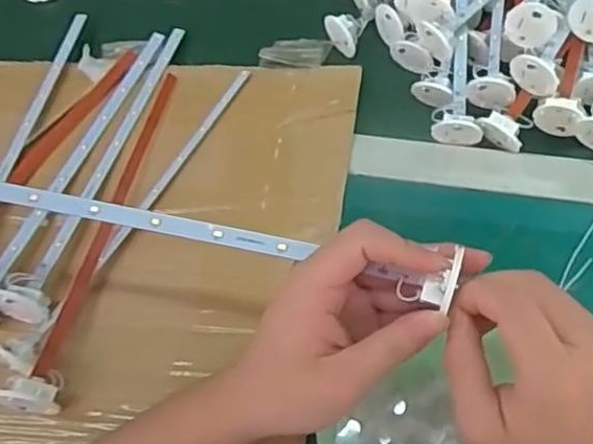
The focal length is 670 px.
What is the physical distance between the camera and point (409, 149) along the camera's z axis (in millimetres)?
521

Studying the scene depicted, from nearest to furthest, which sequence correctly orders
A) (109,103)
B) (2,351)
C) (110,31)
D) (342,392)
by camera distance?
(342,392), (2,351), (109,103), (110,31)

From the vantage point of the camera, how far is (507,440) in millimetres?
295

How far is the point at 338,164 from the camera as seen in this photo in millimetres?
527

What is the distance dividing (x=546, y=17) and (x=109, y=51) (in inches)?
15.56

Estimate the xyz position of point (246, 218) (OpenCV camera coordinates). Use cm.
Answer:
(-3.6, -0.3, 52.1)

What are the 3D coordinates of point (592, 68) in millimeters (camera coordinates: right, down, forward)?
(233, -122, 499)

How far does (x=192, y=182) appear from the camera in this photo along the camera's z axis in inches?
21.57

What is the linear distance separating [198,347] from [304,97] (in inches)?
8.86

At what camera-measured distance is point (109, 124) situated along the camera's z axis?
1.951ft

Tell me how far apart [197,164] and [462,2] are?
0.258m

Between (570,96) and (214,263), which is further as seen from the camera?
(214,263)

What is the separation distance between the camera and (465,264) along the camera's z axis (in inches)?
13.10

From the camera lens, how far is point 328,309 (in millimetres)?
317

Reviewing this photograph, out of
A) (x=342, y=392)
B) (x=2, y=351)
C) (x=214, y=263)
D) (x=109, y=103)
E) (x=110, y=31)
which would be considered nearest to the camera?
(x=342, y=392)

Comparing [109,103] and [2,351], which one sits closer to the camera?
[2,351]

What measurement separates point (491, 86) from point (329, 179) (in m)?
0.143

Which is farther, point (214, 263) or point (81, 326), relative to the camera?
point (214, 263)

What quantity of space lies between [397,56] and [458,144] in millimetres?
100

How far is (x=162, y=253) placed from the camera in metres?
0.535

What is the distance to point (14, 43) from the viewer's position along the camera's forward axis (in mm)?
847

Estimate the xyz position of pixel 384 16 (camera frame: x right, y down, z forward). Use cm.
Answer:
(7.9, -18.2, 58.4)

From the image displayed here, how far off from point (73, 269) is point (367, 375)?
28.7cm
